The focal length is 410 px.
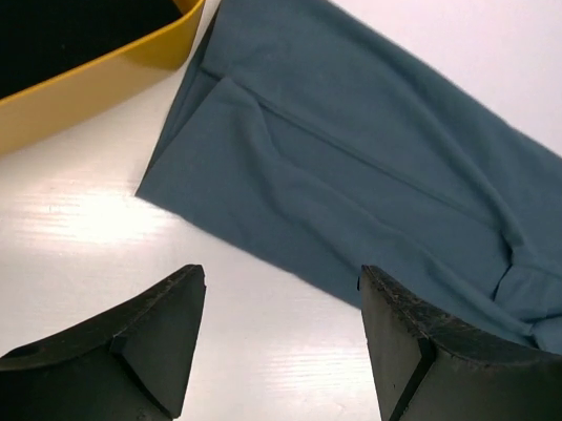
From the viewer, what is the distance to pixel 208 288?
357mm

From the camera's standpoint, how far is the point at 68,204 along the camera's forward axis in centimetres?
33.8

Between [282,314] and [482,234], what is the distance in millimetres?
221

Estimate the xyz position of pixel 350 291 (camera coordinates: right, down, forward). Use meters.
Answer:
(0.065, 0.076, 0.379)

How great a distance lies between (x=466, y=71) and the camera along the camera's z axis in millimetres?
418

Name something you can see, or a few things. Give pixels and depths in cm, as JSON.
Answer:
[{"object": "yellow oval plastic tub", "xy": [75, 80], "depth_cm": 24.1}]

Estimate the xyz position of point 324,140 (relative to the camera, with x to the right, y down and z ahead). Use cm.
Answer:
(4.0, -6.5, 38.2)

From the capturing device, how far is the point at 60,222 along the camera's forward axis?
0.336 metres

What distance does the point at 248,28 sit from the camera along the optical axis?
1.201ft

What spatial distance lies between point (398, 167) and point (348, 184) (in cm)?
5.5

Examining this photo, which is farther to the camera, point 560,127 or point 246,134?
point 560,127

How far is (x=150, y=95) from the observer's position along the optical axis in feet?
1.167

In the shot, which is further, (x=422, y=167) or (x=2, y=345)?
(x=422, y=167)

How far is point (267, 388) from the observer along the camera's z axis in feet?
1.193

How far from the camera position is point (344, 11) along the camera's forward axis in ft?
1.258

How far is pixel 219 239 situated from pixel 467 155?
25.8 centimetres

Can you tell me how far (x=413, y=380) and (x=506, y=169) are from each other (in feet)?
1.299

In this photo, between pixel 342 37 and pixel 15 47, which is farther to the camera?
pixel 342 37
